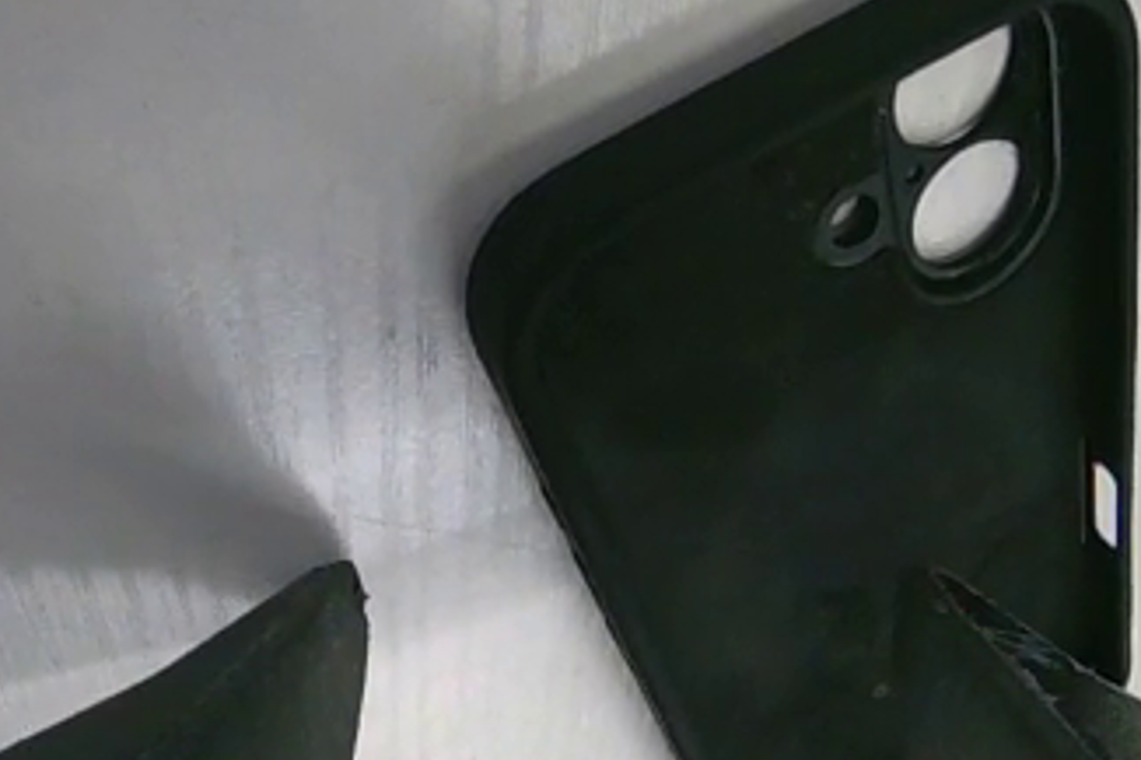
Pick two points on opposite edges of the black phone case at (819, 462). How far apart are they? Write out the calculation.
Actual span ≈ 7.7 cm
Edges: (588, 580), (1131, 304)
Span in pixels = √((1131 - 588)² + (580 - 304)²) = 609 px
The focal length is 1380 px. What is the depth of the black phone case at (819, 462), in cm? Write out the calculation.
Distance from the camera = focal length × actual span / span in pixels = 1380 × 7.7 / 609 = 17.4 cm
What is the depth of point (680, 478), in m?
0.16
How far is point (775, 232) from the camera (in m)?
0.14
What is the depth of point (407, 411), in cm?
13.9
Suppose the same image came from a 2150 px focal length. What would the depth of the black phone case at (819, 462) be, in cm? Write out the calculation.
Distance from the camera = focal length × actual span / span in pixels = 2150 × 7.7 / 609 = 27.2 cm
